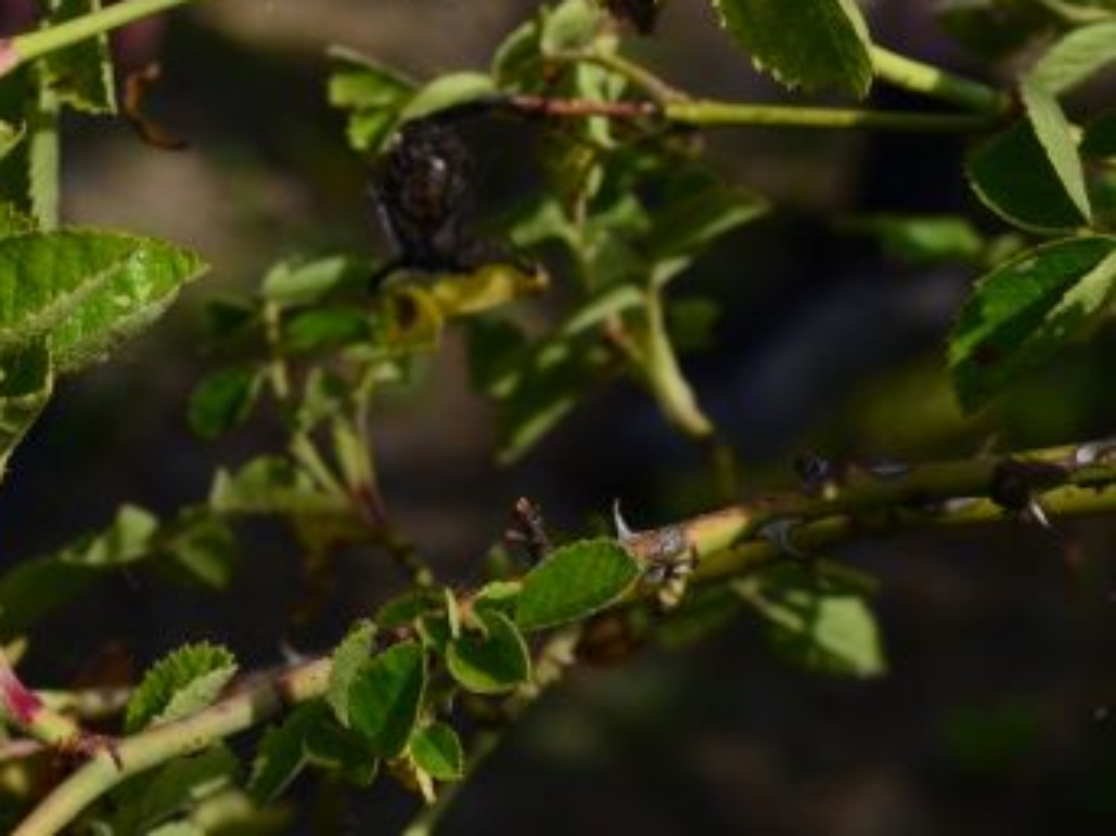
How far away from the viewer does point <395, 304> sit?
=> 15.1 inches.
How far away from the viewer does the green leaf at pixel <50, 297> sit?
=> 12.2 inches.
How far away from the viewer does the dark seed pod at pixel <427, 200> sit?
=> 14.9 inches.
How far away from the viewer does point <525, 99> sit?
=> 14.7 inches.
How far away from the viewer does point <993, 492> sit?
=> 12.6 inches.
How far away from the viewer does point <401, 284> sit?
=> 15.3 inches.
